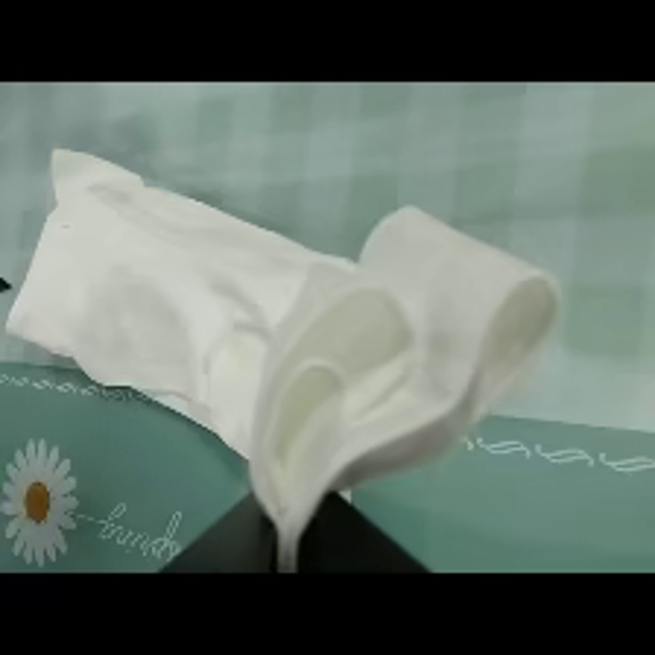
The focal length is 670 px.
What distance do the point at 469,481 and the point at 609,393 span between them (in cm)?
9.4

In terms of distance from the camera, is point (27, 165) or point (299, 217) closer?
point (299, 217)

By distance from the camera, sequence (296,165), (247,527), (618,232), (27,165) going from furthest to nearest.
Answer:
(27,165) → (296,165) → (618,232) → (247,527)

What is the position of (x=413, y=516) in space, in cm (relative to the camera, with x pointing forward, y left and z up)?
(42.1, -8.2, -9.5)

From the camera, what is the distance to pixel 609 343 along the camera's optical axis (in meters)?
0.365

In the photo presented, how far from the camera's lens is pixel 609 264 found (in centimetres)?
36.7

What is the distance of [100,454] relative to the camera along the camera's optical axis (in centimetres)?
59.1

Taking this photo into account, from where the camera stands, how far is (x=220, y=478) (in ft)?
1.685

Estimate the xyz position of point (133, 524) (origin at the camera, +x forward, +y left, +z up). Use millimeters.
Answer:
(563, 126, -134)

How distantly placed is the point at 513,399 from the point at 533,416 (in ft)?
0.050

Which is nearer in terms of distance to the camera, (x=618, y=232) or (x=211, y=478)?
(x=618, y=232)

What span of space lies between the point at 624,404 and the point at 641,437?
1.9 cm

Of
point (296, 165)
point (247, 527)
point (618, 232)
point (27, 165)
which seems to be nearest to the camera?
point (247, 527)

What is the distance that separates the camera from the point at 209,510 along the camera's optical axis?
0.518 metres

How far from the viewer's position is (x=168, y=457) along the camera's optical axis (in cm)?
54.6

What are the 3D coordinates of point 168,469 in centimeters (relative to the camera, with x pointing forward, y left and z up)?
(54.6, 9.4, -8.5)

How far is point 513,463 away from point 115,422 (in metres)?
0.340

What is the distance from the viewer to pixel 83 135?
0.638 m

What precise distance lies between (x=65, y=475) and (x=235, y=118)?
1.140ft

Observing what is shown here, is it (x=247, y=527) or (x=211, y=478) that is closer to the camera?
(x=247, y=527)

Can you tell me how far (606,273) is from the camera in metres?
0.367

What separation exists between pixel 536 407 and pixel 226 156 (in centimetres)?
30.8

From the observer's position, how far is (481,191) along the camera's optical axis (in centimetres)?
41.2
